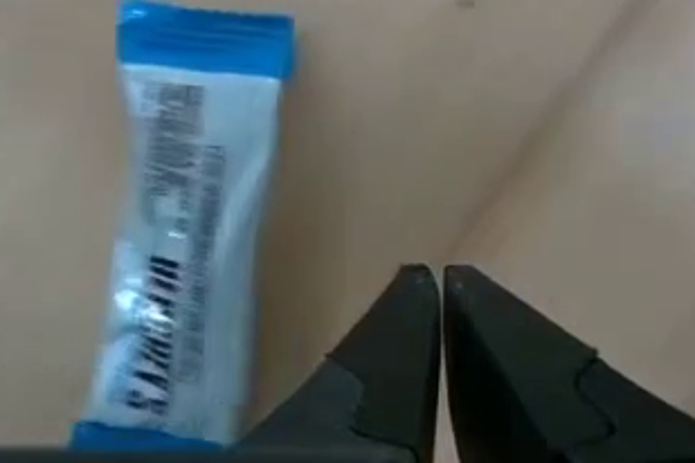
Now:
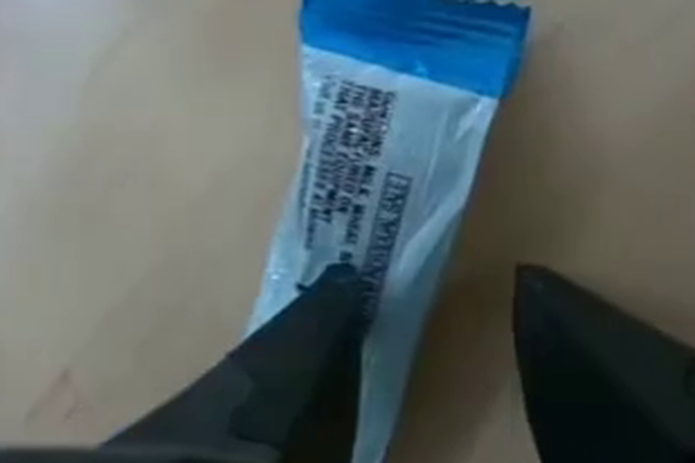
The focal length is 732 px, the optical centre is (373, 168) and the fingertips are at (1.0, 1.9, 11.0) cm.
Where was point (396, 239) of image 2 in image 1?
[220, 200]
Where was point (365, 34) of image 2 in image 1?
[173, 49]
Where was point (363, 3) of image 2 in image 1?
[169, 25]
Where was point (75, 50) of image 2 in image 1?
out of view
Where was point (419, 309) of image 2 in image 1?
[243, 271]
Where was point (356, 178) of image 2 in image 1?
[184, 155]
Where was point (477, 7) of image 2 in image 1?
[254, 20]
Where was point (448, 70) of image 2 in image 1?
[241, 65]
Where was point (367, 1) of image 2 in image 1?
[173, 23]
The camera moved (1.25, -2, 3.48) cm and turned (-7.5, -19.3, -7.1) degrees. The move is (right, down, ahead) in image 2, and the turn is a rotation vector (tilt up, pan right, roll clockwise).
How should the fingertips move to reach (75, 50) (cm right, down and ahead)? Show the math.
Same point in image 1: out of view, so can't triangulate
Depth ~ 14.8 cm
Right of the camera = (x - centre x) * depth / focal length = (75 - 373) * 14.8 / 732 = -6.0 cm
Down from the camera = (y - centre y) * depth / focal length = (50 - 168) * 14.8 / 732 = -2.4 cm
Offset = (right, down, depth) - fingertips = (-6.0, -2.4, 14.8) - (1.0, 1.9, 11.0) = (-7.0, -4.3, 3.8) cm
Is that point where the fingertips would close? no
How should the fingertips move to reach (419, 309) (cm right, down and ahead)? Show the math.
Same point in image 1: (243, 271)
Lens distortion: small
With the camera's turn undone = (243, 271) rotated by (7.5, 19.3, 7.1) degrees = (486, 172)
Parallax in y = 172 - 309 = -137 px
Pixels from centre = 172 - 168 = 4 px
Depth = (focal length * move down - pixels from centre * move ahead) / parallax = (732 * (-2) - 4 * 3.48) / (-137) = (-1464 - 13.92) / (-137) = -1477.92 / (-137) = 10.8 cm
Right of the camera = (x - centre x) * depth / focal length = (419 - 373) * 10.8 / 732 = 0.7 cm
Down from the camera = (y - centre y) * depth / focal length = (309 - 168) * 10.8 / 732 = 2.1 cm
Offset = (right, down, depth) - fingertips = (0.7, 2.1, 10.8) - (1.0, 1.9, 11.0) = (-0.3, 0.2, -0.2) cm
Is that point where the fingertips would close? yes
